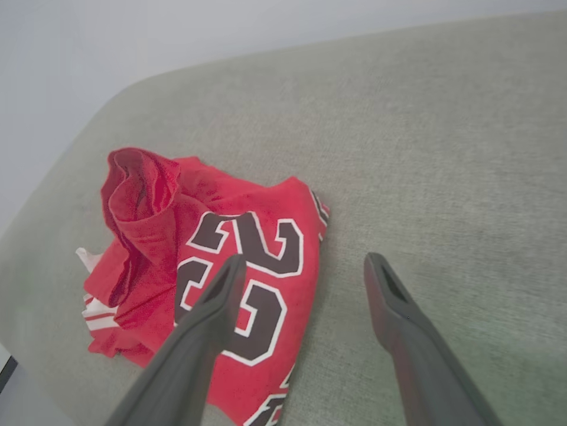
**Say the depth of point [429, 265]. Measure in mm. Return JSON.**
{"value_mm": 172}

**What depth does the camera see point [380, 399] at in mm? Return JSON.**
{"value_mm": 156}

**Kindly provide the distance between point [555, 151] and point [10, 322]. Measure in mm. Return JSON.**
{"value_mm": 614}

**Measure how far point [429, 265] and point [37, 313] are from each other. Measure in mm. Return JSON.**
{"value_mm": 448}

**distance from camera to point [10, 322] in mm? Return JSON.**
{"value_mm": 394}

